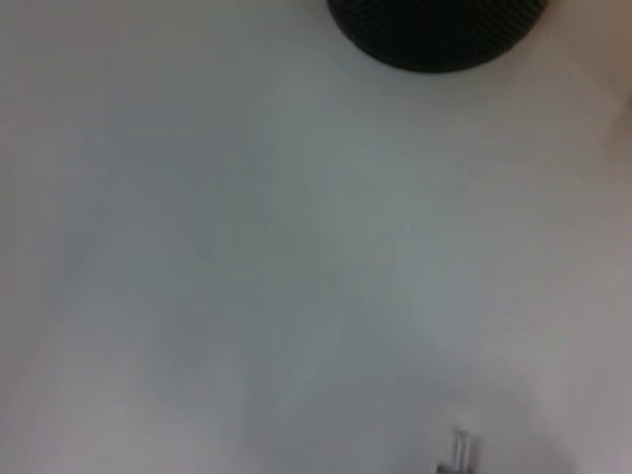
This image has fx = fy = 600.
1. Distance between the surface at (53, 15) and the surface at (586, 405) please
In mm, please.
224 mm
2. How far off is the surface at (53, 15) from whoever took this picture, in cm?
21.9 cm
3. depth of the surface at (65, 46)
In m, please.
0.217 m
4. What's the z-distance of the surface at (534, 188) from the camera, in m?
0.194 m
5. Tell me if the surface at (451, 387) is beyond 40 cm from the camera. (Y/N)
N
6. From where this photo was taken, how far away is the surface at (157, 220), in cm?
20.4 cm
